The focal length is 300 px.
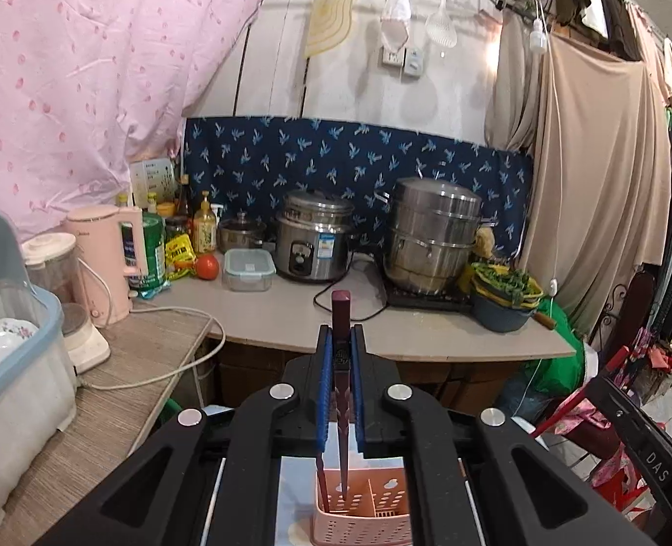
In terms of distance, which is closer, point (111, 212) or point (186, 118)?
point (111, 212)

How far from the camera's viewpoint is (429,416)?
0.221 feet

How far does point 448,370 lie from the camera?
860mm

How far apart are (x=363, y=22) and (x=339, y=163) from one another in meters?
0.655

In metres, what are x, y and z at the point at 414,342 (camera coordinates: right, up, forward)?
(0.196, -0.175, 0.723)

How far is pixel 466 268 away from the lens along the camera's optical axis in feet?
2.913

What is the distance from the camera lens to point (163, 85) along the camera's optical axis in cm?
72.2

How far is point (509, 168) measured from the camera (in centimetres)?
102.9

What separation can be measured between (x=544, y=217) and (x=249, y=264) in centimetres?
111.8

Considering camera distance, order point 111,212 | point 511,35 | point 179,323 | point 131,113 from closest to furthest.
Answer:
point 111,212 → point 179,323 → point 131,113 → point 511,35

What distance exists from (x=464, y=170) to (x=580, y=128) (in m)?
0.580

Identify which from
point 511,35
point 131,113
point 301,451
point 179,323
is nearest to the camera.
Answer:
point 301,451

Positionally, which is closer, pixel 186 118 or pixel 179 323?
pixel 179 323

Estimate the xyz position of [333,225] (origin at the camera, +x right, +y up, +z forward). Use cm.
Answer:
(-0.9, 14.3, 89.2)

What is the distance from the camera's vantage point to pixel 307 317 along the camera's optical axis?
76.7 cm

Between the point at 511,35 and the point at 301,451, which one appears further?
the point at 511,35

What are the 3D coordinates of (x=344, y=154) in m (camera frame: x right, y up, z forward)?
(0.032, 0.437, 1.049)

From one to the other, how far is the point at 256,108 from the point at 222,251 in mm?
600

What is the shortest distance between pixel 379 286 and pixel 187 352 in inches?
25.67

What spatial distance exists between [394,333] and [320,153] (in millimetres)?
698

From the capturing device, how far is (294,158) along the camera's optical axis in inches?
41.75

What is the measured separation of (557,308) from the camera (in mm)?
1112

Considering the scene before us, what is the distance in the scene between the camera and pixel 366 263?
1.186 meters
